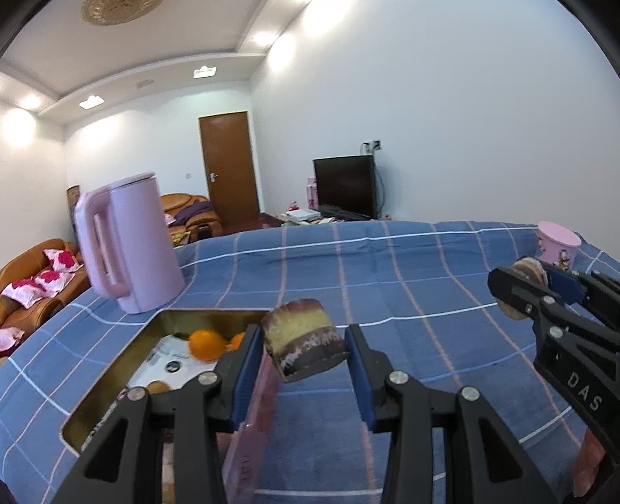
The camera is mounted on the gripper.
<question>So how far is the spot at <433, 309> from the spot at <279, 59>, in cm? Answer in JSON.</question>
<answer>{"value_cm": 341.4}</answer>
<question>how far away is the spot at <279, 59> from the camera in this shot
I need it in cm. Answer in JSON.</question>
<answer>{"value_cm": 246.1}</answer>
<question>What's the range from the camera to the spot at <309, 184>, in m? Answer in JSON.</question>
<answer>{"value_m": 2.392}</answer>
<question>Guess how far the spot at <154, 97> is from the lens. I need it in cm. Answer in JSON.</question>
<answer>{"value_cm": 295.8}</answer>
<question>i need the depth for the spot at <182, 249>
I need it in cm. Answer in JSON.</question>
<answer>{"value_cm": 45.6}</answer>
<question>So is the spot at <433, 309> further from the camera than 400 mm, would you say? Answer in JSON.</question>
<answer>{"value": false}</answer>
